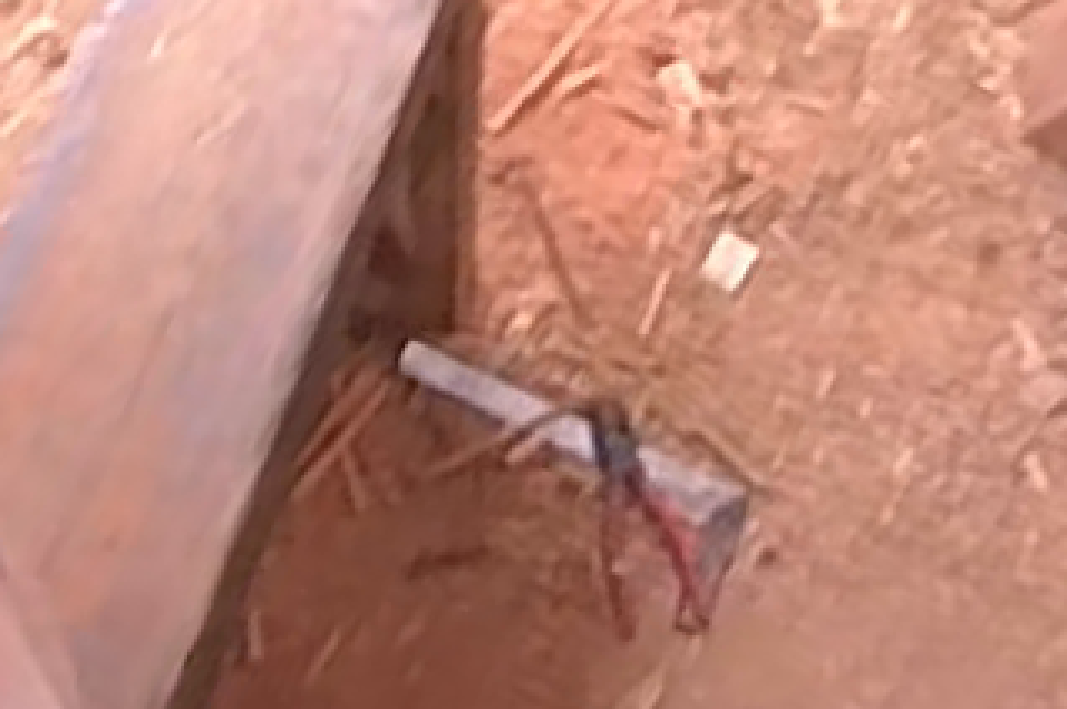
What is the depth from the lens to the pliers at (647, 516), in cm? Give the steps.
Edges: (609, 397), (681, 632)
Actual size across the view ≈ 19.7 cm
Size in pixels = √((681 − 609)² + (632 − 397)²) = 246 px
Focal length ≈ 2060 px
Depth = focal length × actual size ÷ size in pixels = 2060 × 19.7 ÷ 246 = 165.0 cm
